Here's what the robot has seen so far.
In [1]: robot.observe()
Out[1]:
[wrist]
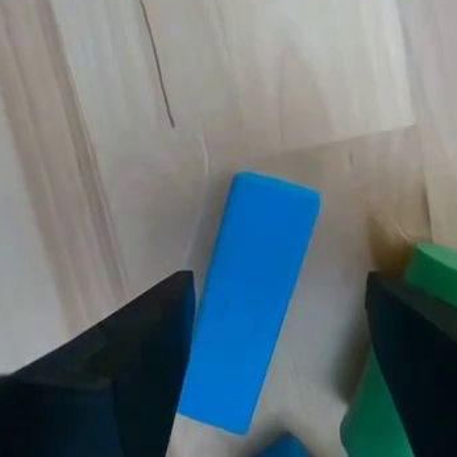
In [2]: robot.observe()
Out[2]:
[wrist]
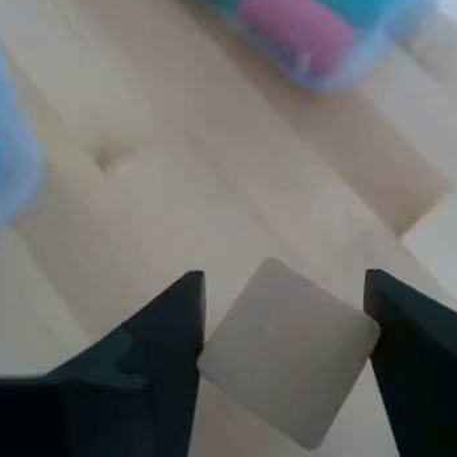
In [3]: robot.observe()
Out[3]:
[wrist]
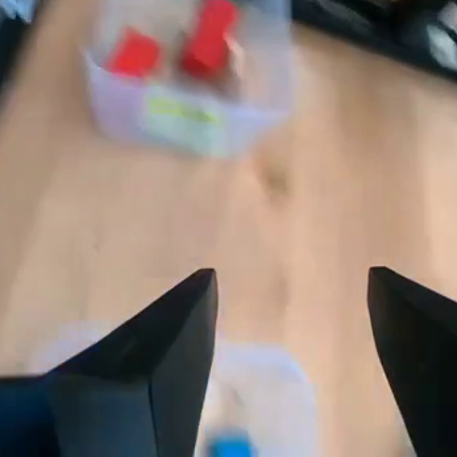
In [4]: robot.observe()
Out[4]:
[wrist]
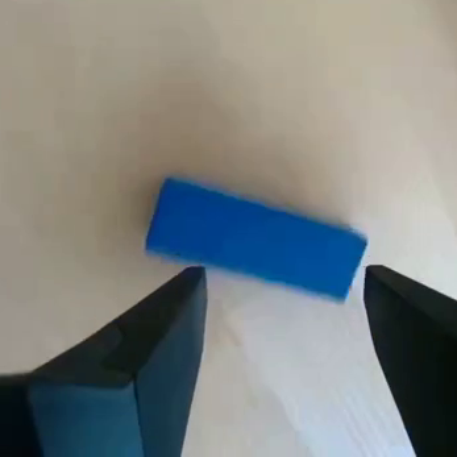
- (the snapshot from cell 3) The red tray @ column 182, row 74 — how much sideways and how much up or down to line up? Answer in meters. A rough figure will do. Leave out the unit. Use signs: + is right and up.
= -0.07, +0.04
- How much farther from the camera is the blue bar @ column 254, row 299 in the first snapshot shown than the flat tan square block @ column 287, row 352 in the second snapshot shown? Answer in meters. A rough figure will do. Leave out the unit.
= 0.03
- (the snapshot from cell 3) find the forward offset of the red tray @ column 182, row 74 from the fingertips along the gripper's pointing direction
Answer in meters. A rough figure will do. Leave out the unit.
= 0.29
